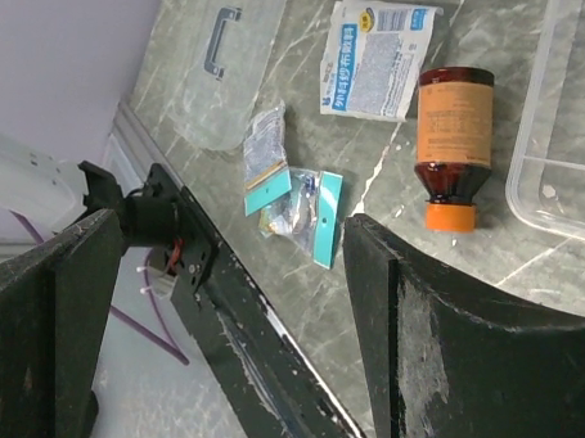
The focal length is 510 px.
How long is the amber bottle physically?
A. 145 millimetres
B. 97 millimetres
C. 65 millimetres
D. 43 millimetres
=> B
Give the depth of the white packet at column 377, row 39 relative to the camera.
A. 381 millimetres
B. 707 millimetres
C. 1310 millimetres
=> A
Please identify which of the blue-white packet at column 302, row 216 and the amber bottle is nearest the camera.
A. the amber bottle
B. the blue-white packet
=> A
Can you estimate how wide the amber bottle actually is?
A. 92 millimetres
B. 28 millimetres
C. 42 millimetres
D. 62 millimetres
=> C
